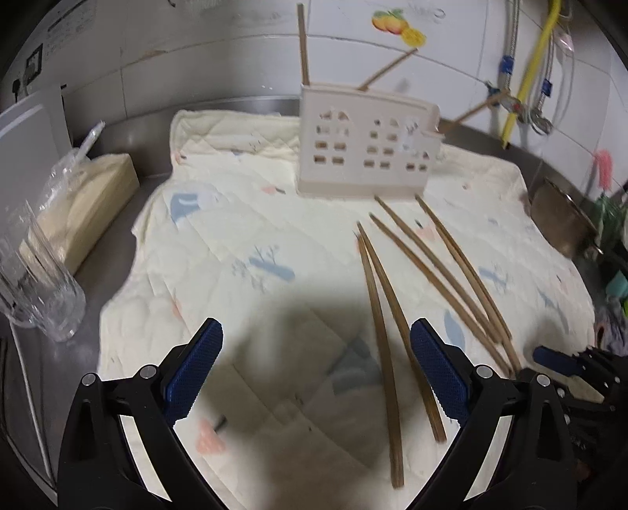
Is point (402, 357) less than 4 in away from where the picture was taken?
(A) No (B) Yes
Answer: A
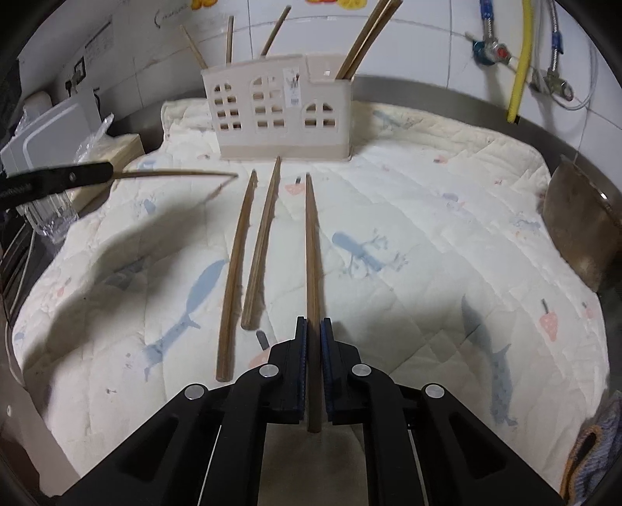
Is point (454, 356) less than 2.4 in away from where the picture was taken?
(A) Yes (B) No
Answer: B
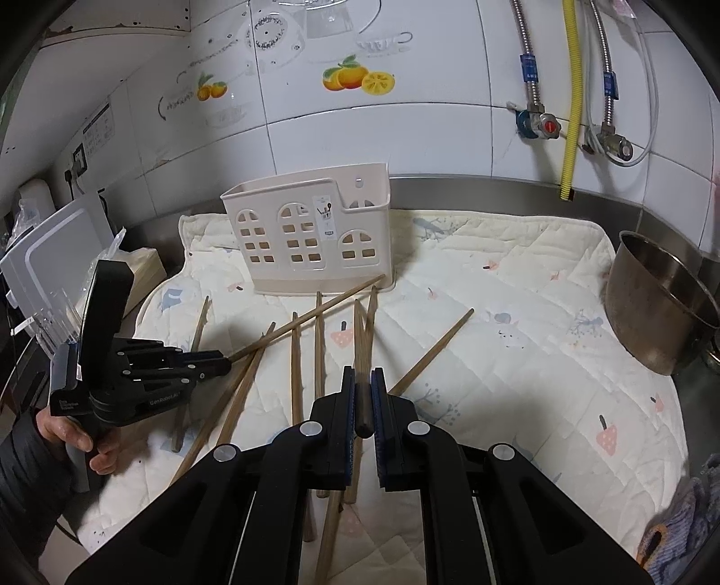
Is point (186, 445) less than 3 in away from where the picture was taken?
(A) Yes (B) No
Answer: B
